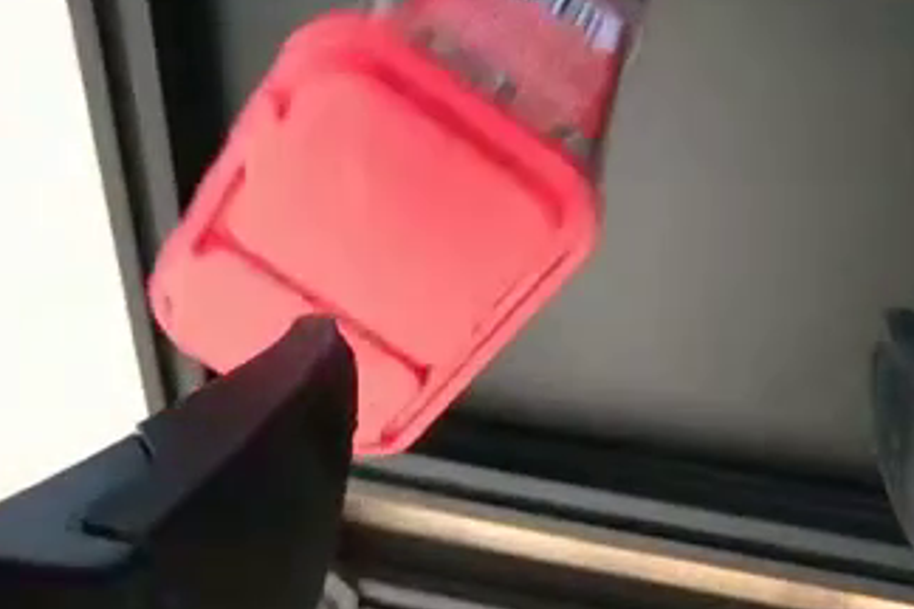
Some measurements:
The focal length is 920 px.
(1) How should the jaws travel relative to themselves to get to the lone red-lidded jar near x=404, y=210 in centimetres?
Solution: left by 2.6 cm; up by 1.4 cm; forward by 1.4 cm
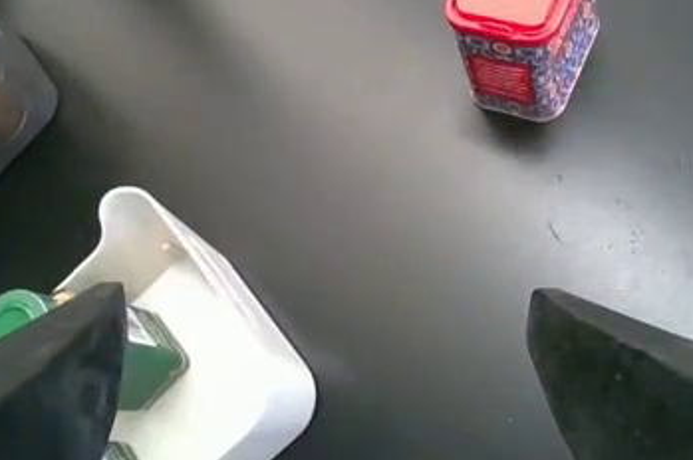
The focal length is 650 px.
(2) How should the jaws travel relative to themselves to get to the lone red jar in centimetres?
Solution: right by 9.2 cm; up by 3.9 cm; forward by 17.8 cm
